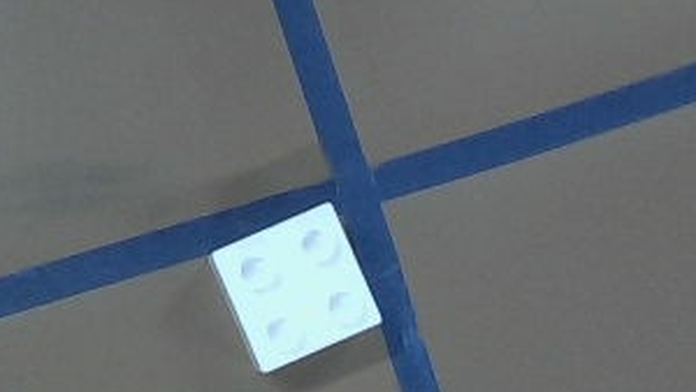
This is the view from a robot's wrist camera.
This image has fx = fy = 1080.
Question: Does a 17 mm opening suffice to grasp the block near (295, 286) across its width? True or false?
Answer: False

